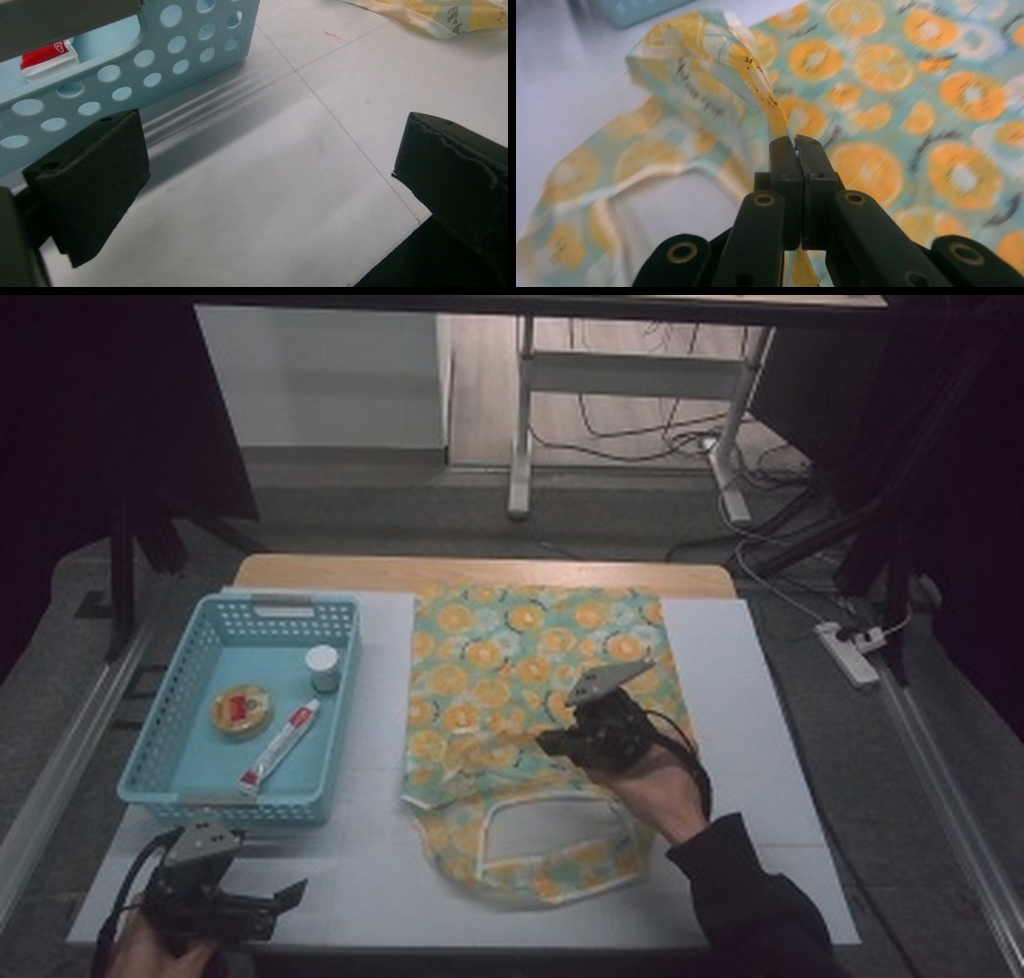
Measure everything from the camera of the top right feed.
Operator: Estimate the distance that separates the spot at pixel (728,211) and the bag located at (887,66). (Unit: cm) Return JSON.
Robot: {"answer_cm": 17.8}
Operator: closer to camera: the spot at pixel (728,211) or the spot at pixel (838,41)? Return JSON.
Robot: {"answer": "spot at pixel (728,211)"}
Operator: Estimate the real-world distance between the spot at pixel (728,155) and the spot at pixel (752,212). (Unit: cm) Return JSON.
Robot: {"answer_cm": 12.4}
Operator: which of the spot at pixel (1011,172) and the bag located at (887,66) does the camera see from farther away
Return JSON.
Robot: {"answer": "bag located at (887,66)"}
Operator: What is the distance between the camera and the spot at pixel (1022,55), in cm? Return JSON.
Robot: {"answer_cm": 22.1}
